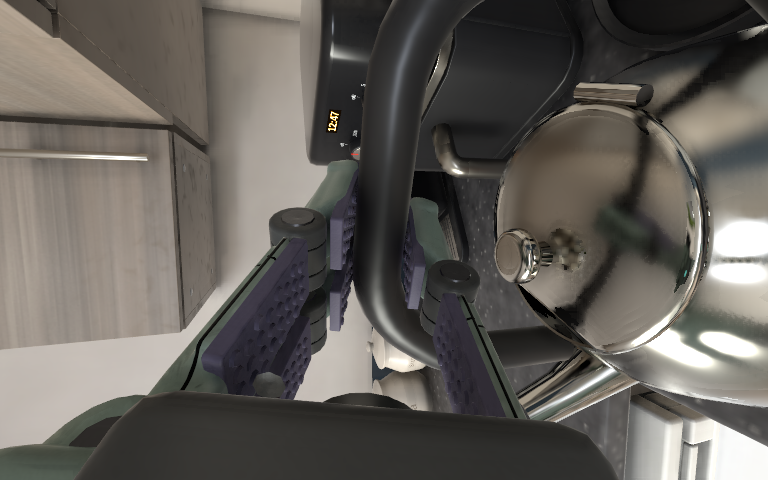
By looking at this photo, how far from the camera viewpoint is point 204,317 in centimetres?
84.5

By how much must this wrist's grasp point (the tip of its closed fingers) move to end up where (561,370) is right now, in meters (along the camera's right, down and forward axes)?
(0.104, 0.077, 0.069)

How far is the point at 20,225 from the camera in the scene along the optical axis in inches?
18.56

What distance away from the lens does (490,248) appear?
58.7cm

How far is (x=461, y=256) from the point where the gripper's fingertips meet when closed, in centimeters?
53.9

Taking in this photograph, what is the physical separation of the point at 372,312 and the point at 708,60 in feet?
0.498

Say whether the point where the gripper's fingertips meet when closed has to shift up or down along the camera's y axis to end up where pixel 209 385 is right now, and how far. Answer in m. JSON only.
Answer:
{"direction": "down", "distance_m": 0.024}

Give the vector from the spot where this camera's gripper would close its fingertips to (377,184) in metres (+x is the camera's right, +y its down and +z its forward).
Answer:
(-0.001, -0.016, -0.022)

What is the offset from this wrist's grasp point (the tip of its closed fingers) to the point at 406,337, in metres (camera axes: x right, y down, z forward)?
(0.011, 0.041, 0.007)

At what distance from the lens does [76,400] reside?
784 mm

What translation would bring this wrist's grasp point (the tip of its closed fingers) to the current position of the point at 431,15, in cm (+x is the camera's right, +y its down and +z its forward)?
(1.4, -5.8, -4.0)

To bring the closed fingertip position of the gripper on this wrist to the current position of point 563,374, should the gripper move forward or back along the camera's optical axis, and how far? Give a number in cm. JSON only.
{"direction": "forward", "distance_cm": 6.7}

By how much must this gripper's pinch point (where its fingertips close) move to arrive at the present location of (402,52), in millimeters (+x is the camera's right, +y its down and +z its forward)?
(7, -50, -37)

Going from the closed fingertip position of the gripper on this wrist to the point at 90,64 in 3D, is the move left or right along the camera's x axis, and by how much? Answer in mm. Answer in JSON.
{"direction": "left", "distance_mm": 253}

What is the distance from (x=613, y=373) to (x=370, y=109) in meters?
0.190

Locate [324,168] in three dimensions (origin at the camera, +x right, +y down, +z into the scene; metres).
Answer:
(-0.153, -0.184, 0.895)

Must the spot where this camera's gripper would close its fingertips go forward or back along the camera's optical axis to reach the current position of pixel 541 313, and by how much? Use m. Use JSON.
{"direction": "forward", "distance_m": 0.055}

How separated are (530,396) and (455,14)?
0.639 ft

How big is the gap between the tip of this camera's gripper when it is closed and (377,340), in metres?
0.715

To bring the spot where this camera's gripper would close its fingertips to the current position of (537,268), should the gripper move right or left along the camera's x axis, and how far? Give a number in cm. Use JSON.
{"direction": "right", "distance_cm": 6.3}
